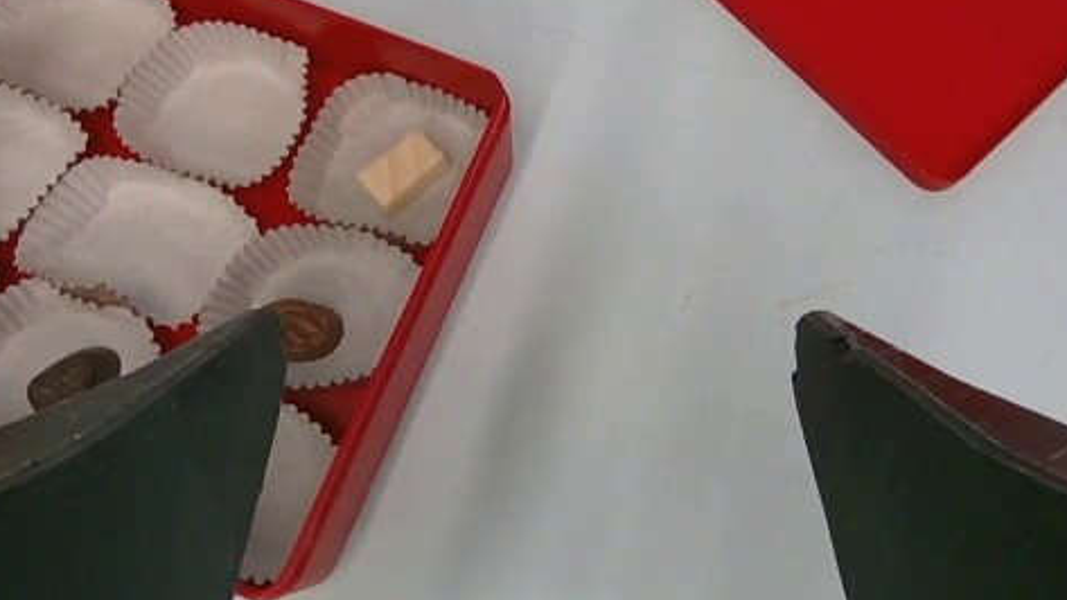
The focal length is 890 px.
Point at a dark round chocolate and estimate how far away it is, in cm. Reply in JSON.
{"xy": [310, 323], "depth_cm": 34.4}
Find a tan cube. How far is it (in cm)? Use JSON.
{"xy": [404, 172], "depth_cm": 36.4}
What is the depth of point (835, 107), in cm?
39.3
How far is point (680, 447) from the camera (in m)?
0.346
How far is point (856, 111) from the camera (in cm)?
39.1
